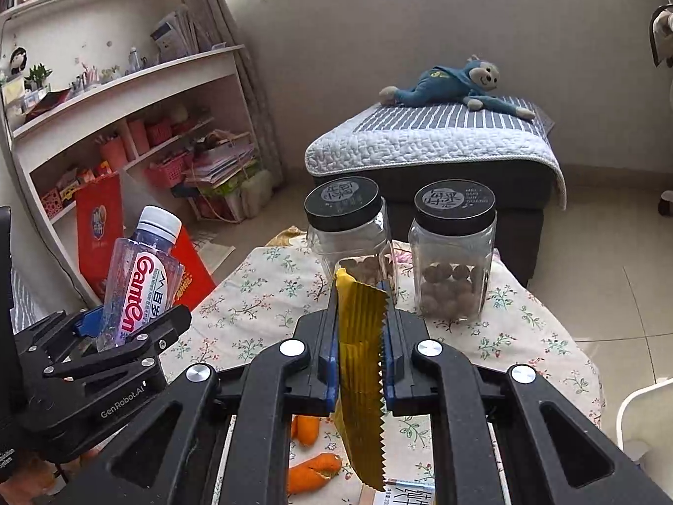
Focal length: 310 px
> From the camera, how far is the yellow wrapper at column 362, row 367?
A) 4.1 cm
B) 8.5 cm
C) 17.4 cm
B
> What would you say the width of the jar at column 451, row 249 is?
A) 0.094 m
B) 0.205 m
A
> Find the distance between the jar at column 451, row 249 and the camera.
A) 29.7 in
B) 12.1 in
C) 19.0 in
B
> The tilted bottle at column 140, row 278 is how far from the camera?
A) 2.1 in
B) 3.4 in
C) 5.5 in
C
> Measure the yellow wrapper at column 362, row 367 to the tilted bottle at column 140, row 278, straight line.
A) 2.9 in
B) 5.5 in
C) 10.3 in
B
